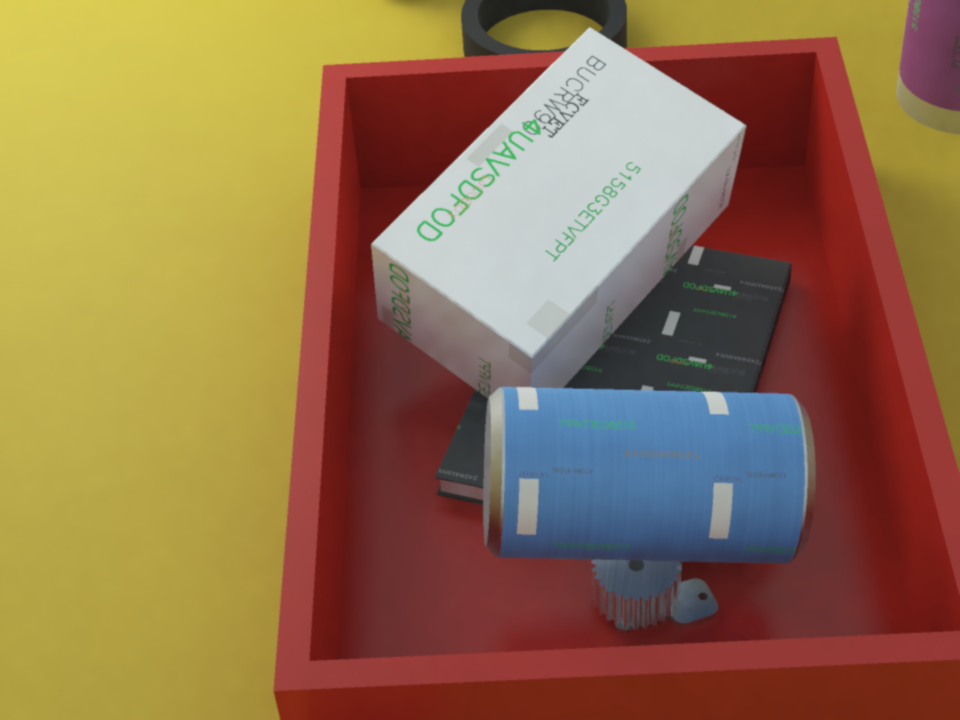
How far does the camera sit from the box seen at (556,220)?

77 centimeters

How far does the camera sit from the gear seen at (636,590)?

71 centimeters

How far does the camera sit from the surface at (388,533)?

77 centimeters

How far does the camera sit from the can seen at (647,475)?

65 centimeters

